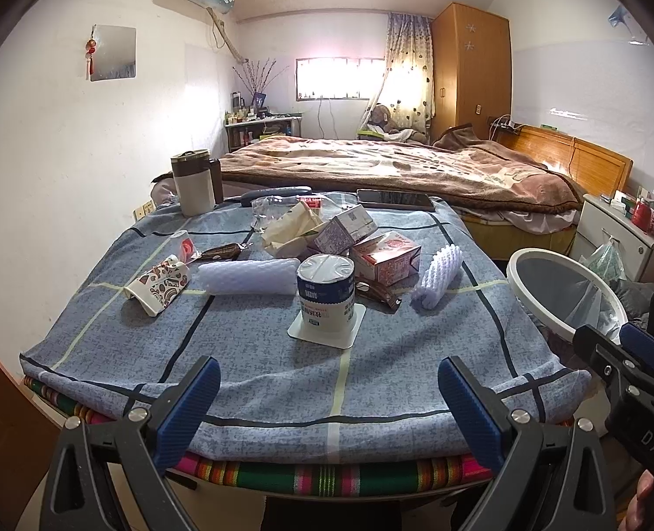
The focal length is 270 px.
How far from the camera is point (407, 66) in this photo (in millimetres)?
2145

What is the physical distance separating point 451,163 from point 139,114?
6.345 feet

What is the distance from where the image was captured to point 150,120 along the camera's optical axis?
4.191 ft

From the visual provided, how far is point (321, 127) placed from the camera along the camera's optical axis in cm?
268.7

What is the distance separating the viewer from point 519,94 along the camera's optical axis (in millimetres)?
1462

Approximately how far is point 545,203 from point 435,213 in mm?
738

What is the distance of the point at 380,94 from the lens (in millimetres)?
2373

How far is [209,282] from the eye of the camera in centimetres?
27.2

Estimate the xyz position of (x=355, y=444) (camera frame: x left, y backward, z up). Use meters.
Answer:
(-0.016, -0.126, -0.100)

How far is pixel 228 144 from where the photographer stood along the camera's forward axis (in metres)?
2.462

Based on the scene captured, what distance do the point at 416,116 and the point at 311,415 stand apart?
3.025 meters

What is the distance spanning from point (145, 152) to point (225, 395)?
5.838 feet

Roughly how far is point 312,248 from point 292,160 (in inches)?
40.02

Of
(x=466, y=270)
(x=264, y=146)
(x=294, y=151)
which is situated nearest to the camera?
(x=466, y=270)

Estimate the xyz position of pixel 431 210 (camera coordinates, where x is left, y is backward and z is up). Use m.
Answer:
(-0.211, -0.506, 0.113)

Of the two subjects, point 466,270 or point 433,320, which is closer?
point 433,320

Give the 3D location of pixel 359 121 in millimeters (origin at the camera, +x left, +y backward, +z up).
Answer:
(-342, -2595, 1566)

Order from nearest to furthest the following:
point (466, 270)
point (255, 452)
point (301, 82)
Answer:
1. point (255, 452)
2. point (466, 270)
3. point (301, 82)

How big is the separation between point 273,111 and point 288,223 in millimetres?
2859

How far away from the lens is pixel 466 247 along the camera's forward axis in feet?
1.156

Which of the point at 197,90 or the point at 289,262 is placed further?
the point at 197,90

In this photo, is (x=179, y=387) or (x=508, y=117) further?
(x=508, y=117)

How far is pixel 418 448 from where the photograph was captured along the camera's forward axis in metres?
0.122
